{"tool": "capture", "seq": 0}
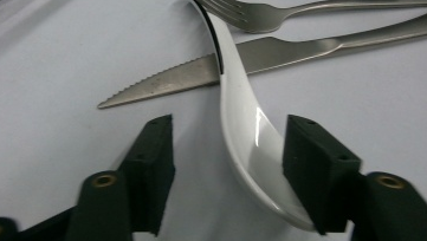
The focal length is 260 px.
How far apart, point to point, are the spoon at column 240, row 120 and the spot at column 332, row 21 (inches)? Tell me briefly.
4.0 inches
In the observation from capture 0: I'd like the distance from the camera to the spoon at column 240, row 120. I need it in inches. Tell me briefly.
It's about 4.1 inches away.
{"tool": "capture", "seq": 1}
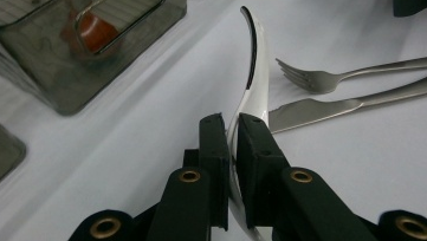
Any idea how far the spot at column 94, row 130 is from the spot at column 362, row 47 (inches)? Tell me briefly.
The distance is about 9.5 inches.
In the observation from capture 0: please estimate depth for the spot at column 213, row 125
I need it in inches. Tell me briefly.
Looks like 4.7 inches.
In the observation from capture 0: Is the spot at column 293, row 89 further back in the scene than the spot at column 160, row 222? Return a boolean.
True
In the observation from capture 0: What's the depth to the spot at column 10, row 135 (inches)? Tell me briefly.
That's 4.2 inches.
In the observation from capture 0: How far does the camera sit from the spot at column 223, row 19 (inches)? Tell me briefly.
About 5.5 inches.
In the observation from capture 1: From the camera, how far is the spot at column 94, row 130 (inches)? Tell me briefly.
Looks like 6.9 inches.
